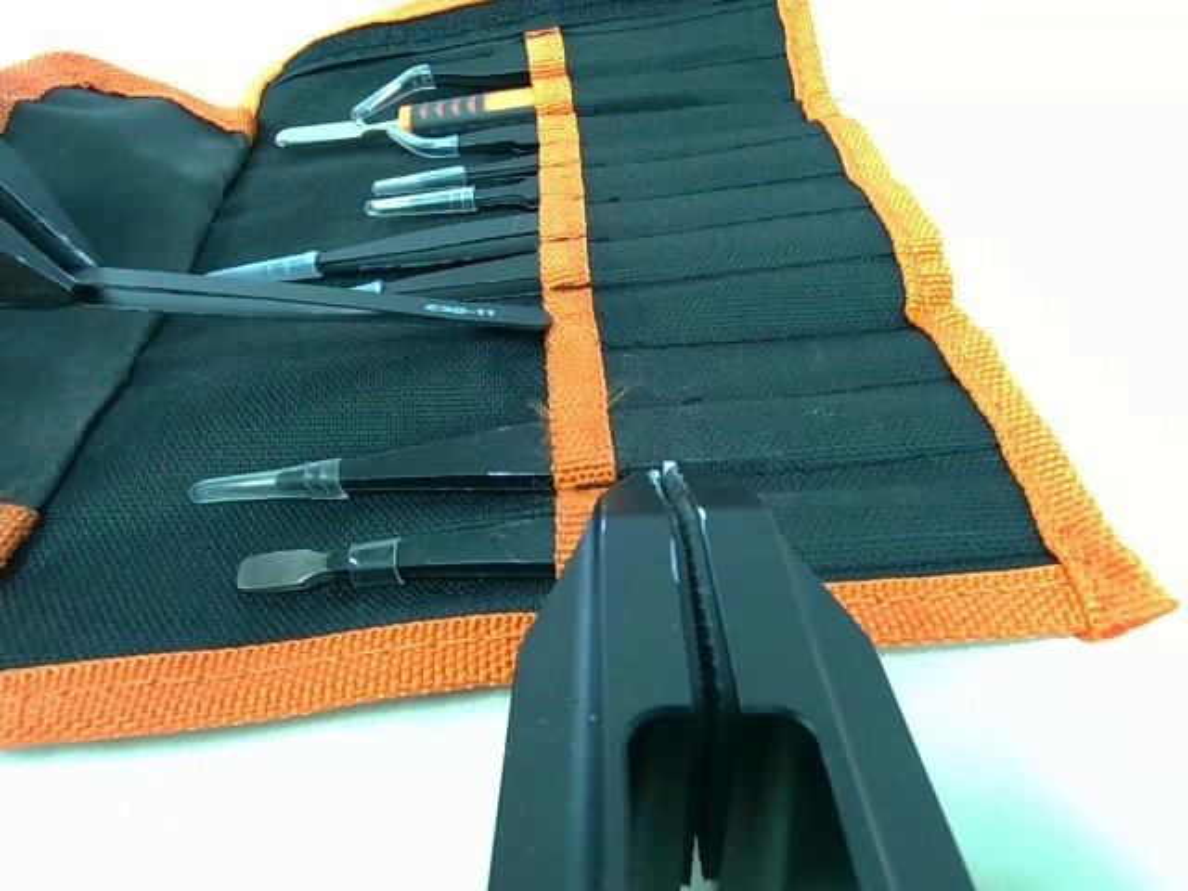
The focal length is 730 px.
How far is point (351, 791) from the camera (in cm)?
9.1
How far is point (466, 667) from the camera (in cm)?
9.9
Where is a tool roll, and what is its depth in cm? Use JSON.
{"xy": [761, 325], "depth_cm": 14.0}
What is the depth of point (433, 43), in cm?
22.7
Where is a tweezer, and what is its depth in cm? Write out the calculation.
Location: (513, 548)
Endpoints: (242, 563), (554, 547)
Span in pixels = √((554 − 242)² + (563 − 547)²) = 312 px
True span ≈ 4.9 cm
Distance from the camera = focal length × true span ÷ span in pixels = 730 × 4.9 ÷ 312 = 11.5 cm
